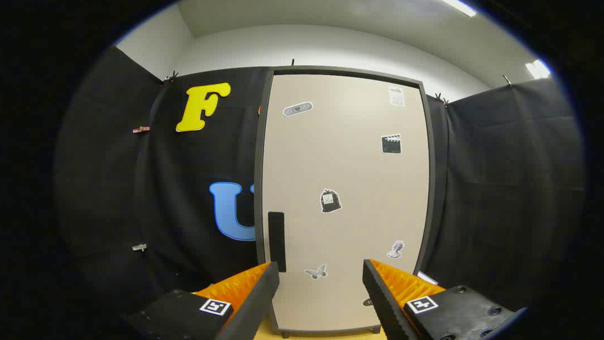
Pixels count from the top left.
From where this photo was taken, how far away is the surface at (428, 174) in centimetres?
The surface at (428, 174) appears at a camera distance of 32.3 centimeters.

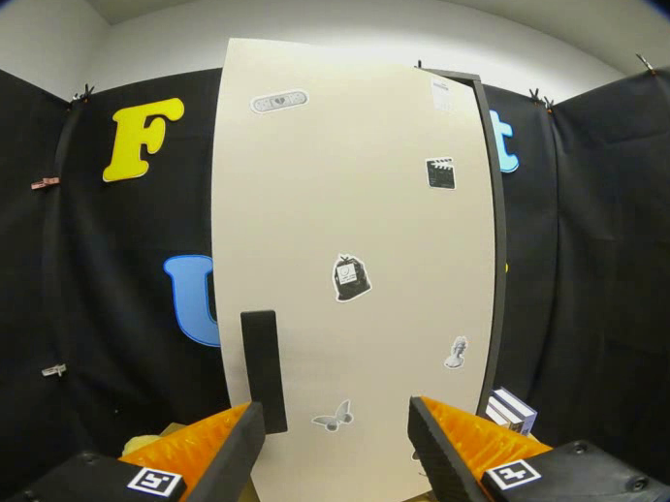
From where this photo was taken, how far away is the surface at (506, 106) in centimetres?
The surface at (506, 106) appears at a camera distance of 95.4 centimeters.

